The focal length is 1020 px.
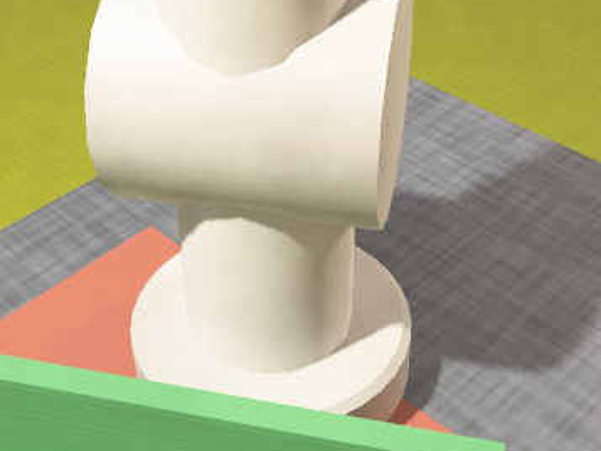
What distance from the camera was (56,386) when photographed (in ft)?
1.365

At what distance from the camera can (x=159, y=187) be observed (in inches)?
15.88

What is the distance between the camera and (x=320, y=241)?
0.433m

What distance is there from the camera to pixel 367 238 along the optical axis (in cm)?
60.1

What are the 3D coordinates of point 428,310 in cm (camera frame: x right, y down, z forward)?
(6.7, 4.4, 55.6)

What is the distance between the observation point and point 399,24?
15.25 inches

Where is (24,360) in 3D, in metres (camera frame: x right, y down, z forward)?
(-0.115, 0.056, 0.426)

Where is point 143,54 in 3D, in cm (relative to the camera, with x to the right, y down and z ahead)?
(-5.8, -6.4, 37.6)

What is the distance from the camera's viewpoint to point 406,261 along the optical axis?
0.585 metres

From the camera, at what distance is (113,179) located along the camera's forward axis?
1.329ft

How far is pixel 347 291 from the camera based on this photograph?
18.61 inches

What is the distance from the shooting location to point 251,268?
432mm
